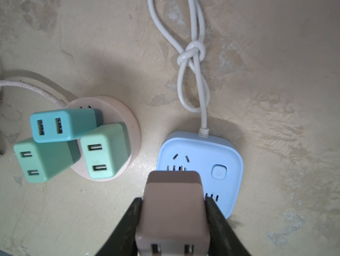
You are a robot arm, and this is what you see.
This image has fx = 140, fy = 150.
Input: Find which of the spot at pixel (3, 179) and the spot at pixel (325, 25) lies farther from the camera.
Output: the spot at pixel (3, 179)
Input: Is it more than 0.08 metres from the camera to the blue power strip at (225, 155)?
Output: yep
Input: Of the two, the pink plug at (172, 221) and the spot at pixel (98, 109), which one is farther back?
Output: the spot at pixel (98, 109)
Input: camera to the spot at pixel (271, 149) longer than camera to the spot at pixel (155, 237)?
Output: yep
Input: How distant is the blue power strip at (225, 155) from the spot at pixel (271, 149) (m)? Roughly is fine.
Output: ~0.07 metres
Input: What distance is the spot at pixel (61, 55) from the camera at (m)? Roughly is fine.
Output: ~0.19 metres
Input: How distant is the spot at pixel (3, 179) from the pink plug at (172, 221) (m)? Roughly is fine.
Output: ~0.34 metres
